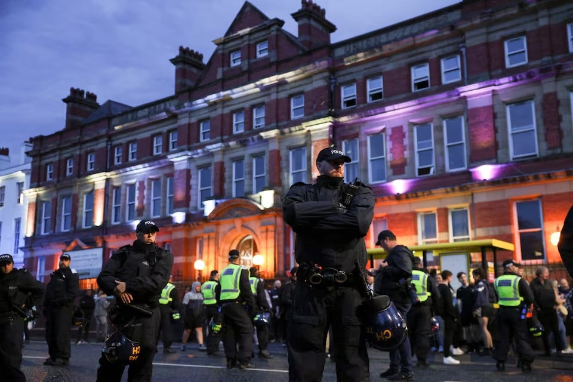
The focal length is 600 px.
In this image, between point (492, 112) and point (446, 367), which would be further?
point (492, 112)

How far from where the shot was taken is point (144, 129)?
1395 inches

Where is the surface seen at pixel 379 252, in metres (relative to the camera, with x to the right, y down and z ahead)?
(3.19, 2.12, 20.47)

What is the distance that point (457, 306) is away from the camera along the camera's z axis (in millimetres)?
16031

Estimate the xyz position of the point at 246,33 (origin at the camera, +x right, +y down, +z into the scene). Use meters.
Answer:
(-2.08, -8.28, 31.25)

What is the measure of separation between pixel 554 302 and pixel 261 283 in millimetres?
6898

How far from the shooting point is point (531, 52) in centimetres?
2259

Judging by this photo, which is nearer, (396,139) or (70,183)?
(396,139)

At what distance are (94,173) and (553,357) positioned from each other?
30585mm

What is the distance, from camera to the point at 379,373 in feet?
34.1

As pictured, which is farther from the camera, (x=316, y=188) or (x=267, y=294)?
(x=267, y=294)

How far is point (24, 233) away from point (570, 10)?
36999 mm

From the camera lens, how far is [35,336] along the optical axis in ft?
86.6

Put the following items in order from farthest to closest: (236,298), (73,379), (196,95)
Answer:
(196,95)
(236,298)
(73,379)

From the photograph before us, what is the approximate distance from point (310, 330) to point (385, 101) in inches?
880

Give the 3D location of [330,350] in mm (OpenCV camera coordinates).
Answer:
(930, 3384, 12633)

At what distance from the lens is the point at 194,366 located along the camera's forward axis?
1130 cm

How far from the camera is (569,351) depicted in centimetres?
1479

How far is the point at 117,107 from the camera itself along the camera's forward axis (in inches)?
1718

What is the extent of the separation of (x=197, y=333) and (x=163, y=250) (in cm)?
1135

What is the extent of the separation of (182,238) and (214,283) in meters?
16.5

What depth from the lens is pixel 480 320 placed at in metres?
14.5

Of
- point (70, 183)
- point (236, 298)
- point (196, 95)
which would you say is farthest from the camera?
point (70, 183)
